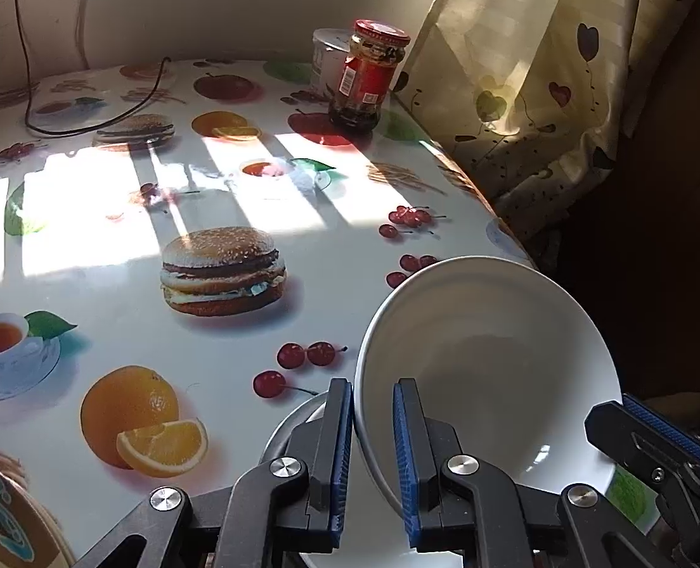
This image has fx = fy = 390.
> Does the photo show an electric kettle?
no
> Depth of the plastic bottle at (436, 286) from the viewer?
I'd need a view that shows the plastic bottle, and this one doesn't.
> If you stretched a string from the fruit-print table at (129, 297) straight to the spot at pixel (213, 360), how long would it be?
about 7.8 cm
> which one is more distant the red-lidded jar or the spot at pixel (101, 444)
the red-lidded jar
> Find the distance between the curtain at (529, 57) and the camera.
about 46.3 cm
